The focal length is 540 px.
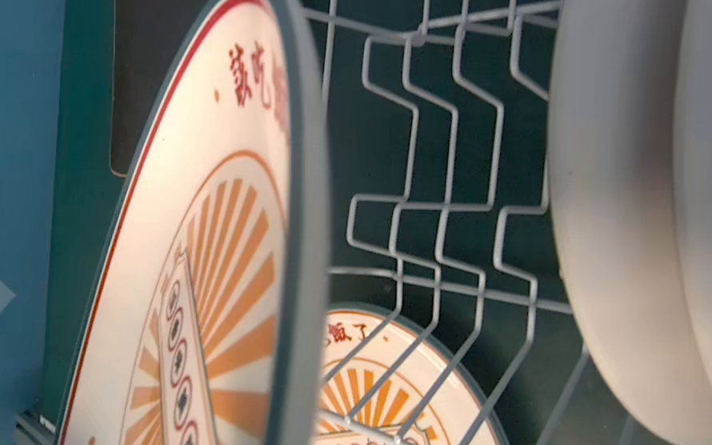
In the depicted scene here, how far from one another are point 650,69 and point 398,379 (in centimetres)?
25.7

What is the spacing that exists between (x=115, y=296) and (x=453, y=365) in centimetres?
21.4

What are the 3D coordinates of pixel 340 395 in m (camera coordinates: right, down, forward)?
(-0.015, 0.115, 0.398)

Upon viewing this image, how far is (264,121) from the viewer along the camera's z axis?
0.107 m

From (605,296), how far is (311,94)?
4.27 inches

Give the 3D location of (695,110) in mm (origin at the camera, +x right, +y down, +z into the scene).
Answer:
(73, -24, 145)

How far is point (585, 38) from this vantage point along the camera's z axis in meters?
0.157

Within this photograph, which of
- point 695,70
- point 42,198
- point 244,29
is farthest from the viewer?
point 42,198

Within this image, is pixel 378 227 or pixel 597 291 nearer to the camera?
pixel 597 291

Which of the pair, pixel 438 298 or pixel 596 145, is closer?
pixel 596 145

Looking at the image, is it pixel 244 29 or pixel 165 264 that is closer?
pixel 244 29

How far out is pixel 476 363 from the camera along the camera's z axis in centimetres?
35.9

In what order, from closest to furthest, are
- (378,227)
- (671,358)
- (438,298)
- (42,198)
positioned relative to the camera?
(671,358) → (438,298) → (378,227) → (42,198)

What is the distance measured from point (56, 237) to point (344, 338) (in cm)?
47.1

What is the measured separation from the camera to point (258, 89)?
0.113m

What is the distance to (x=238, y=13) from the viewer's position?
0.414 ft

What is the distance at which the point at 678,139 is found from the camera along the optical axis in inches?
5.79

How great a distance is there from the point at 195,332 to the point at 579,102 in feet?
0.366

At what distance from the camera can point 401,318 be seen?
0.368 m

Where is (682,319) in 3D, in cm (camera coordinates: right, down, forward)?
(7.7, 2.2, 16.1)

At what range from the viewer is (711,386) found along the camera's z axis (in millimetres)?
168

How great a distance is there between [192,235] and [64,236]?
1.989 ft

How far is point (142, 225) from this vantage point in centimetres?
16.9
